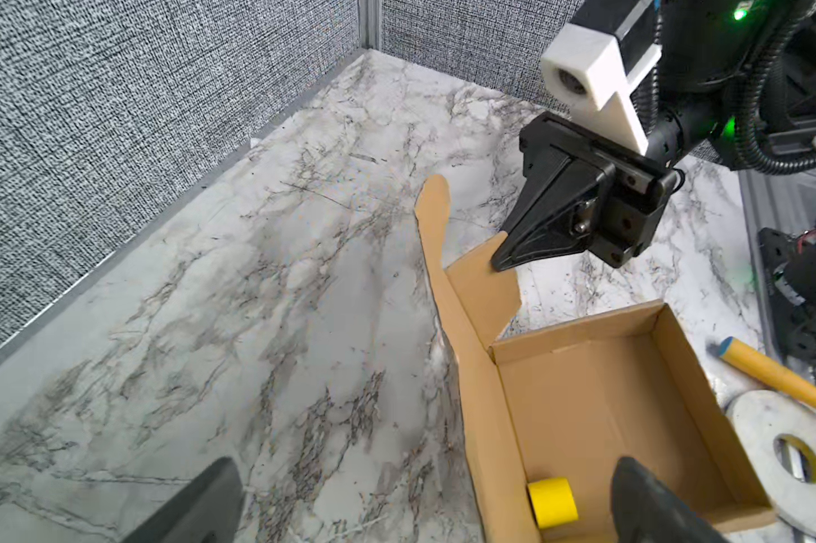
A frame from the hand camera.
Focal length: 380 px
Prompt: How deep is the box near (583, 392) relative to the fingertips, in the gripper's pointing direction, in inches? Just the number.
Response: 7.6

Prompt: distance left right from fingers to the box near (583, 392), in inches? Just the number. Count right as positive.
Response: 5.8

